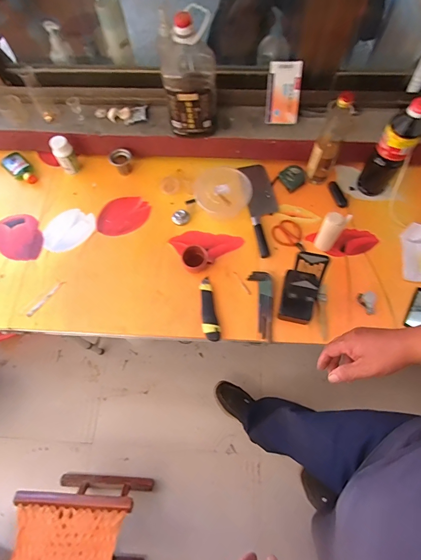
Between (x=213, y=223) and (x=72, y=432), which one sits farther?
(x=72, y=432)

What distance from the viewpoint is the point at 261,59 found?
91.4 centimetres

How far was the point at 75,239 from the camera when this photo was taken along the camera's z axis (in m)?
0.871

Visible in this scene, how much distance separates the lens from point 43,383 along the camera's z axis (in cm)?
125.0

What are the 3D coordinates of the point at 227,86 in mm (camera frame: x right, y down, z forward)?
(48, -530, 897)

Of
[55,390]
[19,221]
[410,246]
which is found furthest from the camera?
[55,390]

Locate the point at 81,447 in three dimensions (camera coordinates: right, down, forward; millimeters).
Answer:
(-453, 590, 1154)

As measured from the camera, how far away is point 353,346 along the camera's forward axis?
1.583ft

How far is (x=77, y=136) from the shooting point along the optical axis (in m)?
0.913

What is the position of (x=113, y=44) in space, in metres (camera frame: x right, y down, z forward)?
(-0.259, -0.629, 0.874)

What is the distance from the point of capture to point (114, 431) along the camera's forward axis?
1.173m

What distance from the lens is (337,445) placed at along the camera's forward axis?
624mm

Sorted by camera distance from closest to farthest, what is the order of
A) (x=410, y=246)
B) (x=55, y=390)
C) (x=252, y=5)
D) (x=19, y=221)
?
1. (x=410, y=246)
2. (x=19, y=221)
3. (x=252, y=5)
4. (x=55, y=390)

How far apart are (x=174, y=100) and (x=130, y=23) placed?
2.102m

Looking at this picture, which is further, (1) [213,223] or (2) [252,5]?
(2) [252,5]

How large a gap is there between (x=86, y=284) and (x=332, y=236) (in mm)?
614

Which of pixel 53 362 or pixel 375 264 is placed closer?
pixel 375 264

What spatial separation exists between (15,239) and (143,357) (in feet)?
2.071

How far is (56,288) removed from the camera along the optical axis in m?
0.820

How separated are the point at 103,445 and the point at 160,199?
0.879 meters

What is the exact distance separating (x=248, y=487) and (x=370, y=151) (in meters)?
1.090

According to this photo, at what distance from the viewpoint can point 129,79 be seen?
2.838ft

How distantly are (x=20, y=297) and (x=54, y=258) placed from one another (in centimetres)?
12.7
